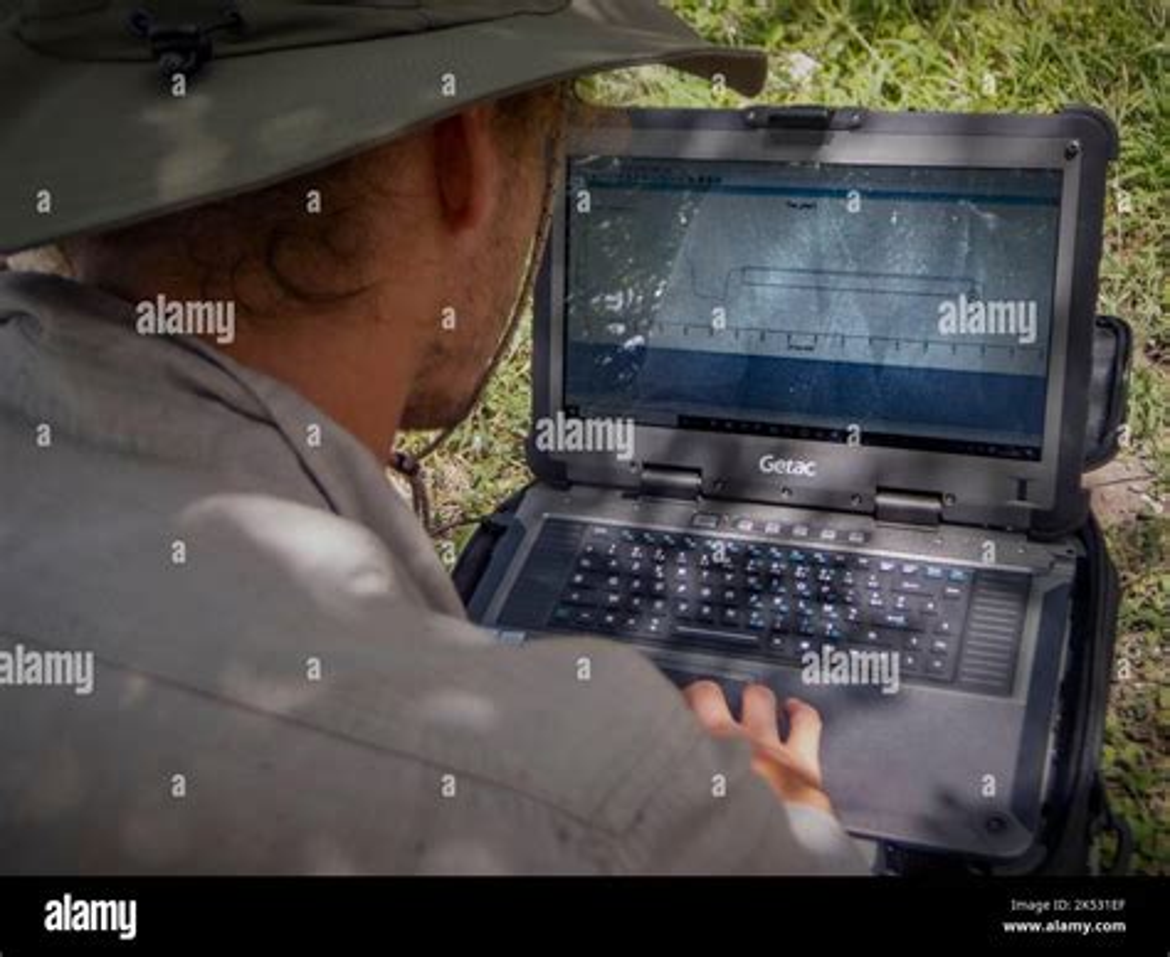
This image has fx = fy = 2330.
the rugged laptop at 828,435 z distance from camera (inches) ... 65
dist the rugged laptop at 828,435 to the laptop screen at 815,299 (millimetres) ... 96
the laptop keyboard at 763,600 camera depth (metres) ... 1.57
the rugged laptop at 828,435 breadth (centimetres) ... 40
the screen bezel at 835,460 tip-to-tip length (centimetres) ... 39
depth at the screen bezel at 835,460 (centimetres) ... 165
